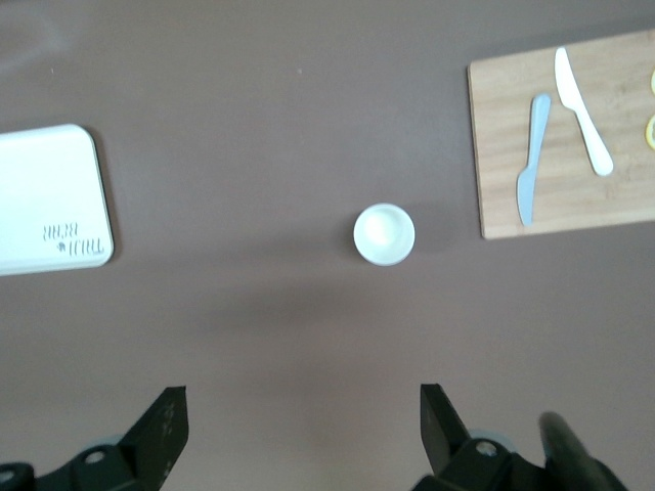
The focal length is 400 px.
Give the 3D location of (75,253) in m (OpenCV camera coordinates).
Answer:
(-0.411, 0.010, 0.633)

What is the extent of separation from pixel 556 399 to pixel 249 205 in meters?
0.55

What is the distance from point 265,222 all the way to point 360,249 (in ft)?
0.53

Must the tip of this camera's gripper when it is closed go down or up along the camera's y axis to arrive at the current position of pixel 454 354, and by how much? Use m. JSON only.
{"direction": "down", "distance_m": 0.103}

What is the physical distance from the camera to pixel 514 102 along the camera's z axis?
1.728ft

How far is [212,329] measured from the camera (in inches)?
24.99

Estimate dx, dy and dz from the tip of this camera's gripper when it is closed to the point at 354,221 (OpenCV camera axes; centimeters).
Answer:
(4.7, -9.7, 41.9)

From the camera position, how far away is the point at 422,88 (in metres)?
0.54

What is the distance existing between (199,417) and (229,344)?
0.482 feet

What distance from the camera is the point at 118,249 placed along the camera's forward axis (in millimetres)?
631

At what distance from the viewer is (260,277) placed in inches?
24.10

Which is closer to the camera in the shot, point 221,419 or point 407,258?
point 407,258

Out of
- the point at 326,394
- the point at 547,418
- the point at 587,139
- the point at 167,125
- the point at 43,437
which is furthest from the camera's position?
the point at 43,437

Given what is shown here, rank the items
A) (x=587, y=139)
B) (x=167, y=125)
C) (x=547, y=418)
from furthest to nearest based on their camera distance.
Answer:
(x=167, y=125), (x=587, y=139), (x=547, y=418)

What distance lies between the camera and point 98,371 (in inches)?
26.38

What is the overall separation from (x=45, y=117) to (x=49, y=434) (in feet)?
1.80

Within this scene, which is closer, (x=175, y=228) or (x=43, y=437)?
(x=175, y=228)

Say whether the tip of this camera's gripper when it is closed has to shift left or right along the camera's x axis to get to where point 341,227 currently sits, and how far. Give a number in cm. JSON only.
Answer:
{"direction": "right", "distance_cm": 2.8}

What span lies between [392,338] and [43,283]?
582mm

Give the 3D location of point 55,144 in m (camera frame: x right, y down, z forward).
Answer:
(-0.424, -0.158, 0.606)

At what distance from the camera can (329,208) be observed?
584 mm

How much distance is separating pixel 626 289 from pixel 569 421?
0.708ft

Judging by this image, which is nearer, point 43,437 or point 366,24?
point 366,24

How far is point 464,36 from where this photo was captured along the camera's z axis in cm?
52.8

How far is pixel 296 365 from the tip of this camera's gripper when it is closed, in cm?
48.4

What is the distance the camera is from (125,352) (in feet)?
2.16

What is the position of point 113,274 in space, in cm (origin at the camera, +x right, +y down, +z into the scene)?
(-35.2, 4.5, 63.9)
